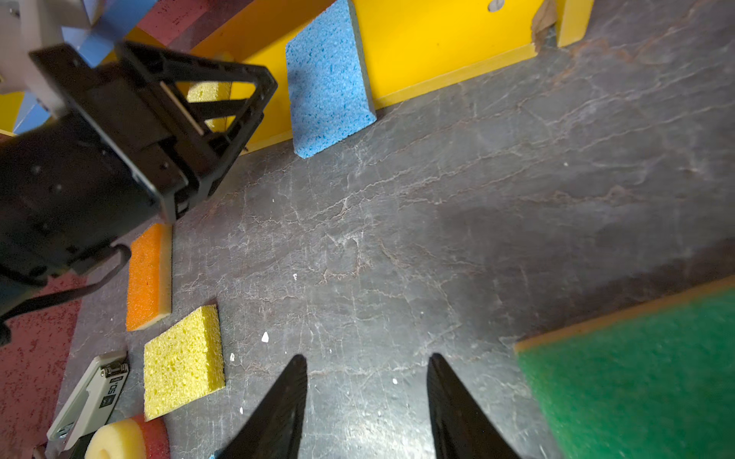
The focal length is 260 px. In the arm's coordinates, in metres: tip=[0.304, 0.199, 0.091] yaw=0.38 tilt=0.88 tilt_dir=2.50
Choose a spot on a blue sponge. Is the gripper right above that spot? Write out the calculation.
Blue sponge: pixel (330, 79)
Where the gripper would land: (431, 341)
Offset right in the picture ≈ -0.063 m
Offset up in the picture ≈ 0.189 m
Picture right, in the arm's axes = (cos(yaw), sin(yaw)) = (cos(0.38), sin(0.38)) = (0.929, 0.371)
Picture up, in the arm's axes = (-sin(yaw), cos(yaw)) = (-0.371, 0.929)
Move = offset right * picture right + offset up * picture up = -0.063 * (0.929, 0.371) + 0.189 * (-0.371, 0.929) = (-0.129, 0.152) m
New position = tip + move = (0.304, 0.199) + (-0.129, 0.152) = (0.175, 0.351) m
Distance to move = sqrt((-0.129)^2 + 0.152^2) = 0.199 m
Lined up (within 0.02 m)? 0.199 >= 0.02, so no
